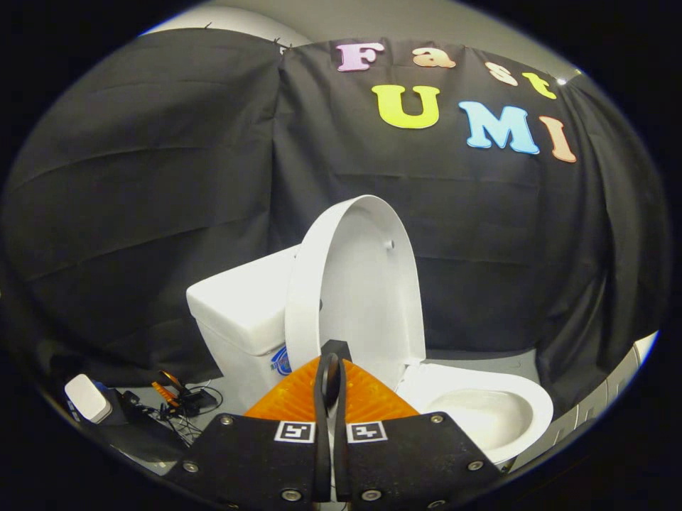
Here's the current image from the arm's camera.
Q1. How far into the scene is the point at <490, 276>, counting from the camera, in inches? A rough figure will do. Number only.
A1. 37

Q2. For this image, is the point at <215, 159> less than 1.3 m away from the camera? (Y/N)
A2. Y

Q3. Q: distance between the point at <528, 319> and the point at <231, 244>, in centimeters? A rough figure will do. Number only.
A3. 157

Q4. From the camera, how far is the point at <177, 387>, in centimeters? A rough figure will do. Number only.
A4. 58

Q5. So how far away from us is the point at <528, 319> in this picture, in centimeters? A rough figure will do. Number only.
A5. 90

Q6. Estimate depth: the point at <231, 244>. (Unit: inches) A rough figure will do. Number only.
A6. 38

